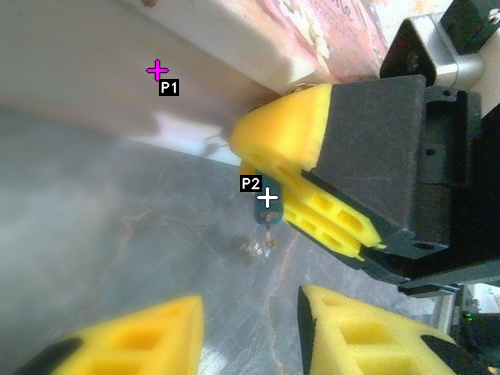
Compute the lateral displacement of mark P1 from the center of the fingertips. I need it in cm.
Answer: 3.1 cm left, approximately.
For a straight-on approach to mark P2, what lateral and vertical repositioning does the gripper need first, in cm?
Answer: Correction is 0.6 cm right and 1.9 cm up.
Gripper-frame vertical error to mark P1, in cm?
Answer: Should be 6.3 cm up.
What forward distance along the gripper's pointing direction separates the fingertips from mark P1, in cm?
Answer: Something like 3.7 cm.
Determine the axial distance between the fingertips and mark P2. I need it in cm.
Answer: Around 3.1 cm to go.
